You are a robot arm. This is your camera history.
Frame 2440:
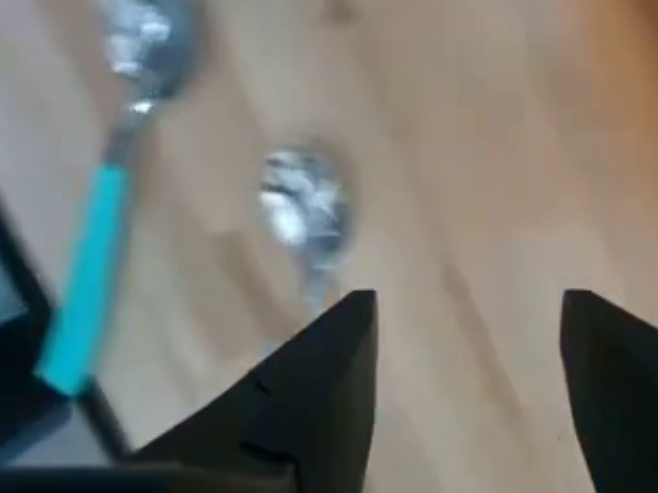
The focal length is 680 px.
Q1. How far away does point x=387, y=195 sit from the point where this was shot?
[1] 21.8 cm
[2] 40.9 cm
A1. 1

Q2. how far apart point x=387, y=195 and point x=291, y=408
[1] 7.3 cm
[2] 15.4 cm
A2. 2

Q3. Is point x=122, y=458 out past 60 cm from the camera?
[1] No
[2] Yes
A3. 1

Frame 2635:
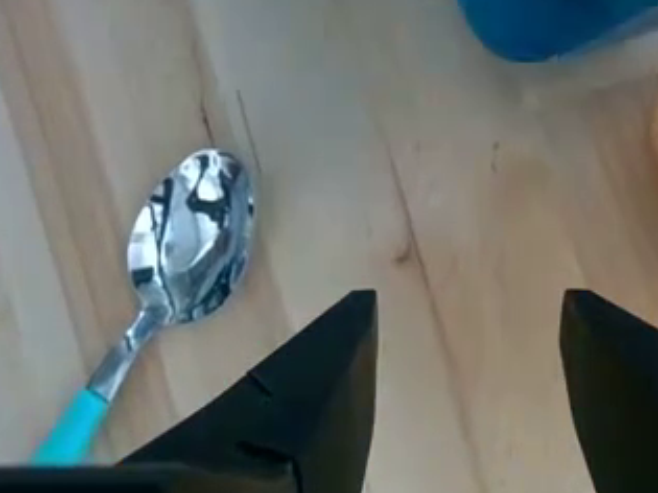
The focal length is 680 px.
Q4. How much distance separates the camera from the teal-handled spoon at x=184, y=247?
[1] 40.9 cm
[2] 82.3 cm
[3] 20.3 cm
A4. 3

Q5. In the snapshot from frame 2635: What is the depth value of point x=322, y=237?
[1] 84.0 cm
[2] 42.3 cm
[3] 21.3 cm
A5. 3

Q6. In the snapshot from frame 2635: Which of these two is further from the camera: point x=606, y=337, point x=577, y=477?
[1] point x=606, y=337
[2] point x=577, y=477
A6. 2

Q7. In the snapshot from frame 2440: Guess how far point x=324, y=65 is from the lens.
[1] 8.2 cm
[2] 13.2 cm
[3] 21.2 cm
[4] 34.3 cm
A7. 3

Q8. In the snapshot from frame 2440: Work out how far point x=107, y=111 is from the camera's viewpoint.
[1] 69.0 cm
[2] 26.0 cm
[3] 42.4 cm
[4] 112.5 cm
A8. 2

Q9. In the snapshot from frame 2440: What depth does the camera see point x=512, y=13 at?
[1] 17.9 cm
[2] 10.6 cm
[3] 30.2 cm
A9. 1

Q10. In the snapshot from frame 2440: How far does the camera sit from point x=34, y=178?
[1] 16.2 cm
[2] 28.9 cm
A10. 2

